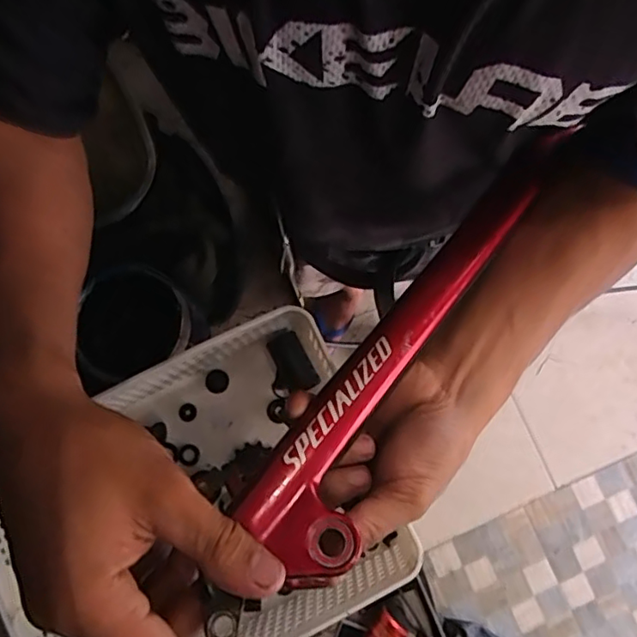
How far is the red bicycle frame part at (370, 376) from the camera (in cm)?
33.0
